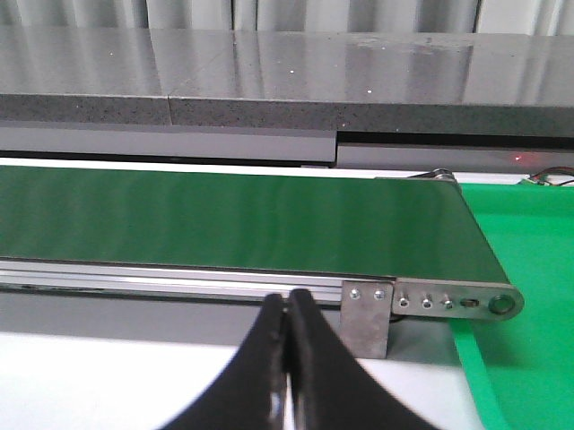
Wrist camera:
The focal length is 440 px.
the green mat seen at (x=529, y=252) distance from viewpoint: 41.8cm
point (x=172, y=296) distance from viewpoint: 32.0cm
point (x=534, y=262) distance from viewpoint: 40.4cm
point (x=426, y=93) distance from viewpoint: 57.2cm
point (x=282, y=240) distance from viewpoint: 32.6cm
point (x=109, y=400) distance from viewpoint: 29.2cm
